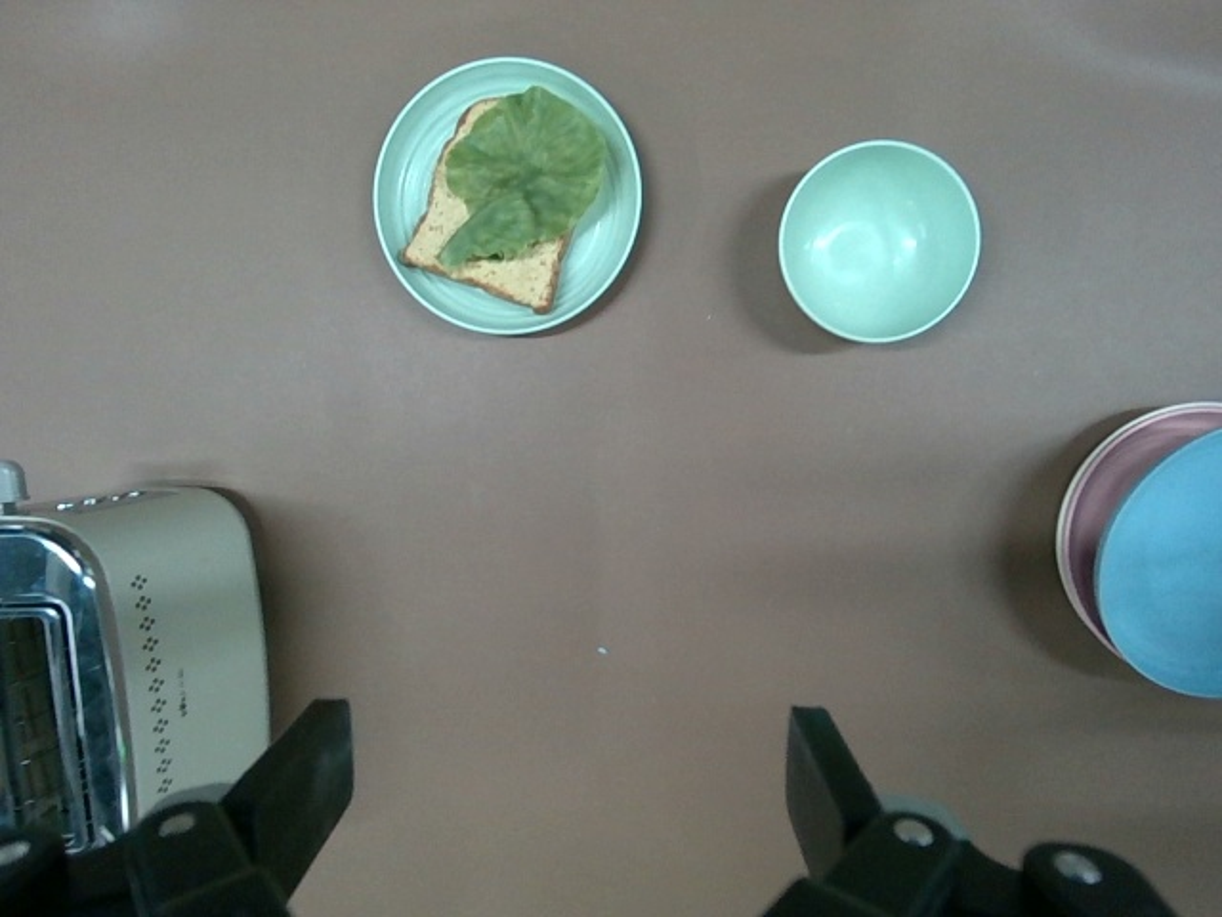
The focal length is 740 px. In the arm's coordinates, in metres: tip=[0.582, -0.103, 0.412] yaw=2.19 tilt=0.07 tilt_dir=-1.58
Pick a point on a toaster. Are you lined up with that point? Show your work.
Toaster: pixel (134, 658)
Spot straight below the gripper: (634, 521)
Offset right in the picture ~ -0.300 m
Offset up in the picture ~ -0.063 m
Picture right, in the arm's axes = (cos(yaw), sin(yaw)) = (cos(2.19), sin(2.19)) = (-0.580, 0.814)
Picture up, in the arm's axes = (-sin(yaw), cos(yaw)) = (-0.814, -0.580)
Move = offset right * picture right + offset up * picture up = -0.300 * (-0.580, 0.814) + (-0.063) * (-0.814, -0.580) = (0.225, -0.208) m
Goal = tip + move = (0.582, -0.103) + (0.225, -0.208) = (0.807, -0.311) m
Length of the move = sqrt(0.225**2 + (-0.208)**2) = 0.306 m
Lined up (within 0.02 m)? 0.306 >= 0.02, so no
